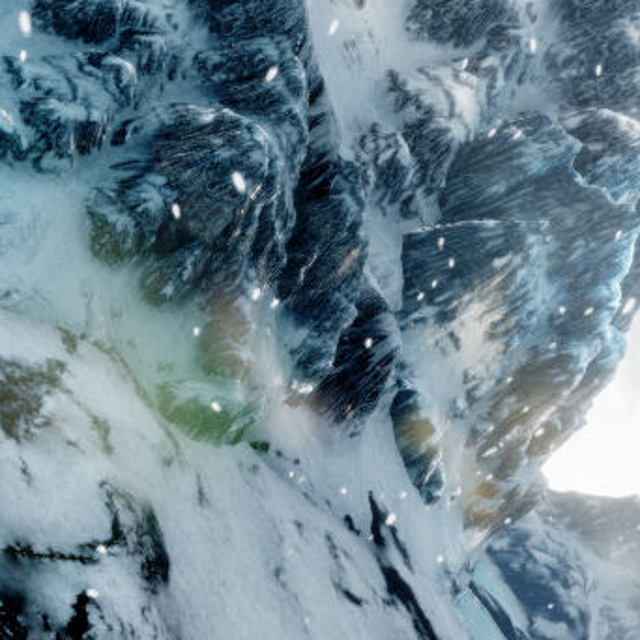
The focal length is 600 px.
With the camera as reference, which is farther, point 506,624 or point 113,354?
point 506,624

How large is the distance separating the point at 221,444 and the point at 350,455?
18.6 feet

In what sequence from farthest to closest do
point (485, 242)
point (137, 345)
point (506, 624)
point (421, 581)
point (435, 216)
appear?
point (506, 624) → point (435, 216) → point (485, 242) → point (421, 581) → point (137, 345)

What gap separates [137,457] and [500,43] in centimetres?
2786

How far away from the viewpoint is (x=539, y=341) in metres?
24.5

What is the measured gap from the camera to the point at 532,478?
86.0ft

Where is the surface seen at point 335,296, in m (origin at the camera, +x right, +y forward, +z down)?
(0.37, 12.46, -0.39)

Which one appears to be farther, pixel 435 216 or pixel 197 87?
pixel 435 216

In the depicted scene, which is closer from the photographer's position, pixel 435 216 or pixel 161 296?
pixel 161 296

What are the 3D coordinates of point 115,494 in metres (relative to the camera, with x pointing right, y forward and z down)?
(-1.93, 5.68, 1.69)

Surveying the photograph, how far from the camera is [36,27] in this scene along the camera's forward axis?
8.21 metres

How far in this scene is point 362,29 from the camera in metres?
22.9

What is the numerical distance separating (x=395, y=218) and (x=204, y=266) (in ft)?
46.4

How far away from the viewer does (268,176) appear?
958 cm

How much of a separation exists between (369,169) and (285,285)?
957 cm

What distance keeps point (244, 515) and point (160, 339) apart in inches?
110

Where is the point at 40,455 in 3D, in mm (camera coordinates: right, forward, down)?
(-2365, 5210, 1191)

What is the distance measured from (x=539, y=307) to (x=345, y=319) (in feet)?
47.9

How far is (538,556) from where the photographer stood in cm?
4980

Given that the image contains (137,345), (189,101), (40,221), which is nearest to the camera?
(40,221)

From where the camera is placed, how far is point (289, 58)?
10917mm

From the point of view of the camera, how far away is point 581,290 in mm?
25144

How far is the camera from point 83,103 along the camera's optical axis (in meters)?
8.13
